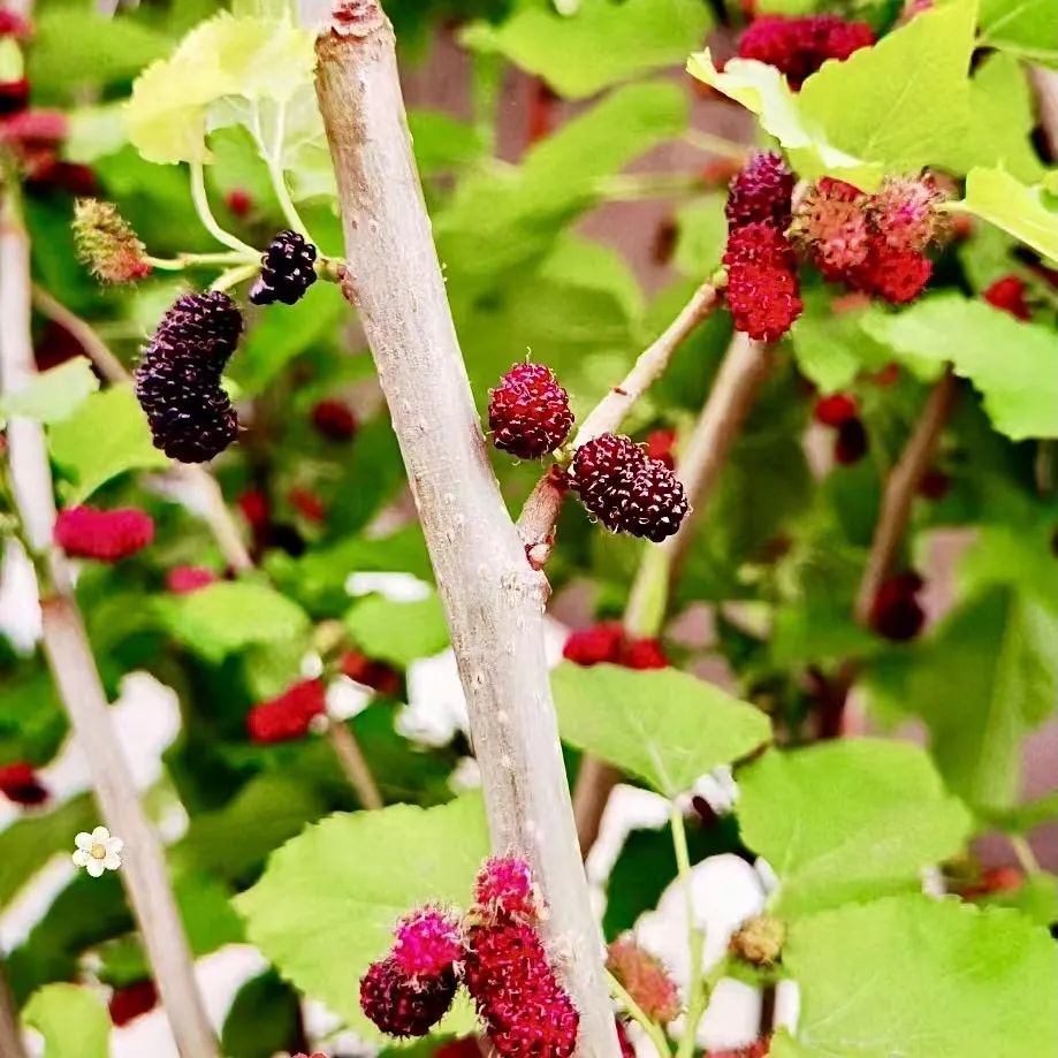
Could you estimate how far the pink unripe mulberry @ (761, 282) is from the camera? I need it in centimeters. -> 28.2 cm
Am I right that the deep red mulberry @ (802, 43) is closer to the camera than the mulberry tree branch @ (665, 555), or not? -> yes
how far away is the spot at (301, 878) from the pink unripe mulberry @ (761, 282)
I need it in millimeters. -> 128 mm
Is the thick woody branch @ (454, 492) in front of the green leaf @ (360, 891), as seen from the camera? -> yes
